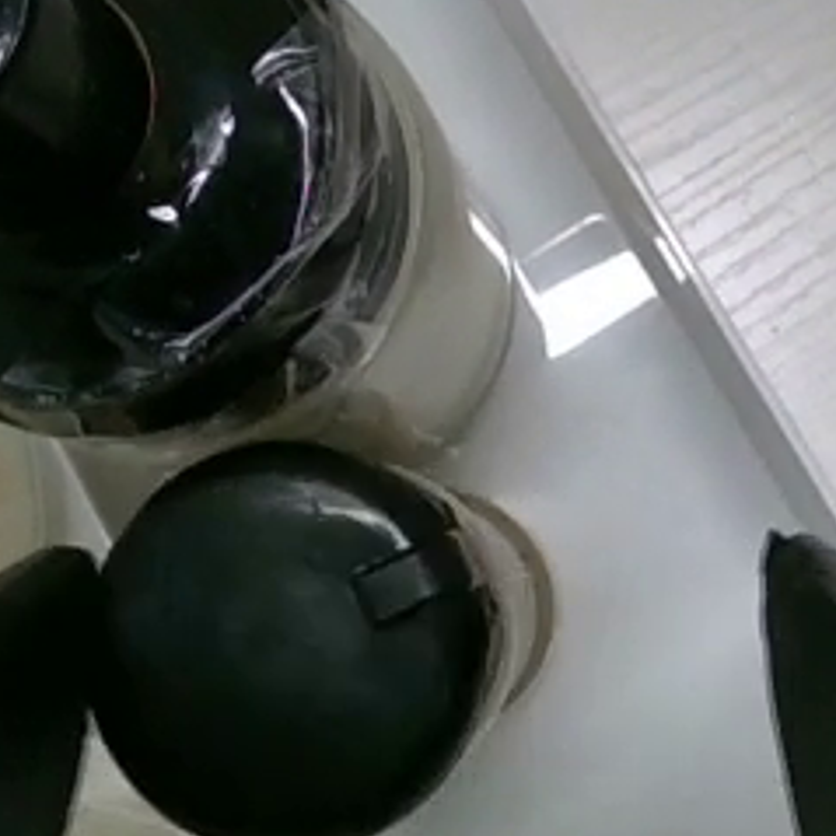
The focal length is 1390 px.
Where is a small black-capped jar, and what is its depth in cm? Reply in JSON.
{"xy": [292, 645], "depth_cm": 13.4}
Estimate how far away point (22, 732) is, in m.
0.12
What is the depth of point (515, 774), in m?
0.23
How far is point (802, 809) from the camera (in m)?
0.13
